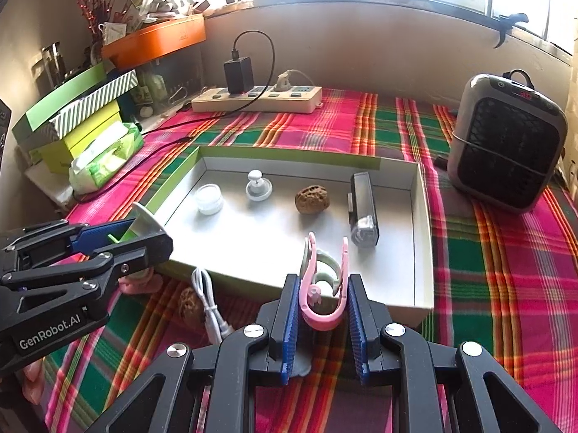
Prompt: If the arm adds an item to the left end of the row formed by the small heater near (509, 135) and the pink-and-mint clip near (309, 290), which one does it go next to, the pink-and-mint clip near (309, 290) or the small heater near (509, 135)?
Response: the pink-and-mint clip

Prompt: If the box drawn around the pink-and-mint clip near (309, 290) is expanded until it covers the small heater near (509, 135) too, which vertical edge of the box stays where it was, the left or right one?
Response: left

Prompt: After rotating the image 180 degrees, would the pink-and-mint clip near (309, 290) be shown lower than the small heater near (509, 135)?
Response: no

